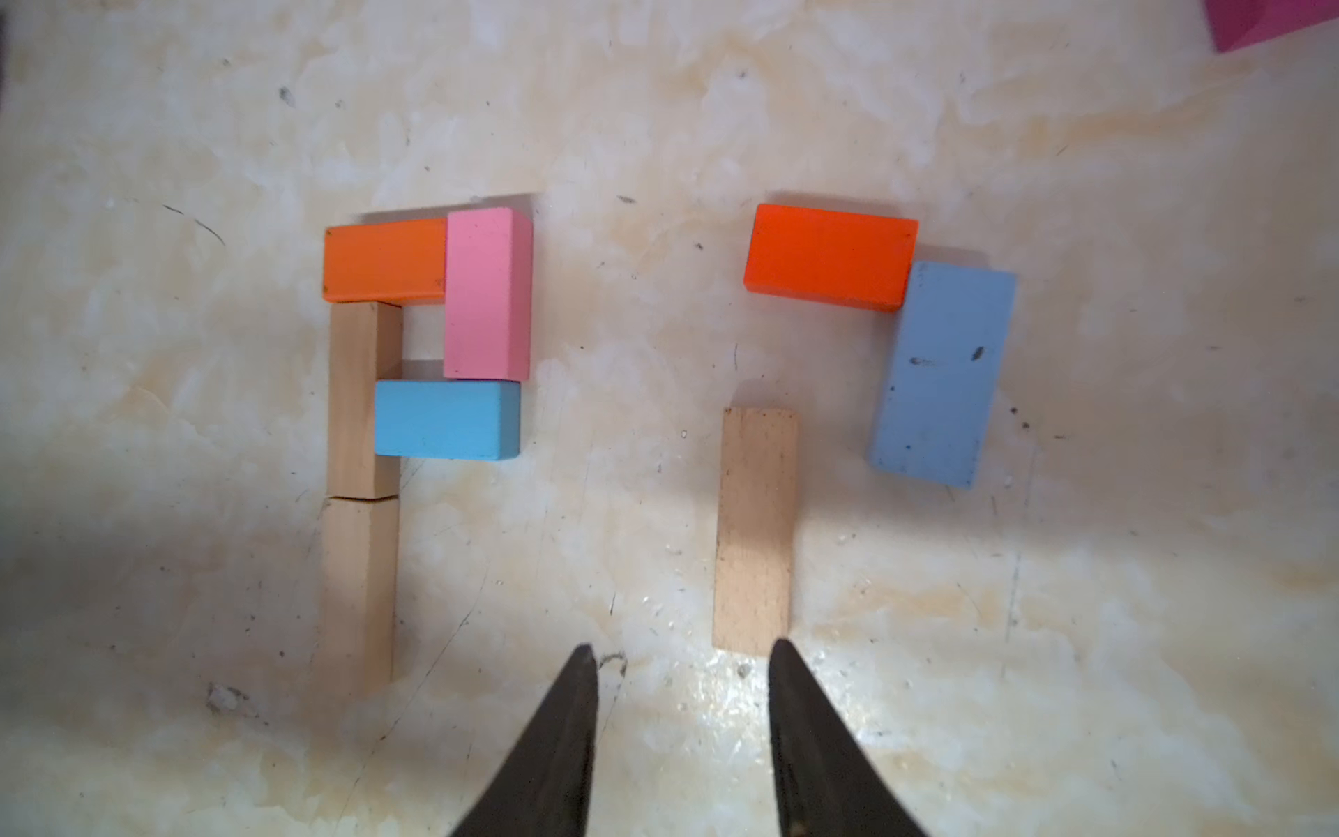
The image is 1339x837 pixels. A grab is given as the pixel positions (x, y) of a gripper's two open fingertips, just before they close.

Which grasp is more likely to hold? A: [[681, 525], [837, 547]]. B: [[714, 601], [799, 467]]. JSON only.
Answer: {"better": "A", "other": "too_narrow"}

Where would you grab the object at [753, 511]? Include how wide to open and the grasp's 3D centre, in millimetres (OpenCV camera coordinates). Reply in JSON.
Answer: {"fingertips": [[690, 521], [827, 538]], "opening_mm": 47, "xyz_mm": [29, 38, 163]}

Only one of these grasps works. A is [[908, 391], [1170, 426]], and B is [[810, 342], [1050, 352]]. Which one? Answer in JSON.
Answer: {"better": "B", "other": "finger_hits_object"}

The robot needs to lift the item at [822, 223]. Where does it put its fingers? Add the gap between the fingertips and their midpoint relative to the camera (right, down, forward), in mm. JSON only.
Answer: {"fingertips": [[881, 495], [886, 203]], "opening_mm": 90, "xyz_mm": [69, -19, 154]}

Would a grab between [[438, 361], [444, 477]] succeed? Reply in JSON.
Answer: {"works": true}

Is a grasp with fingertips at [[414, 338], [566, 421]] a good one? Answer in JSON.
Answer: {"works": true}

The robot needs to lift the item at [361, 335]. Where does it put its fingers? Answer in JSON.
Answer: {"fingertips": [[424, 346], [427, 492]]}

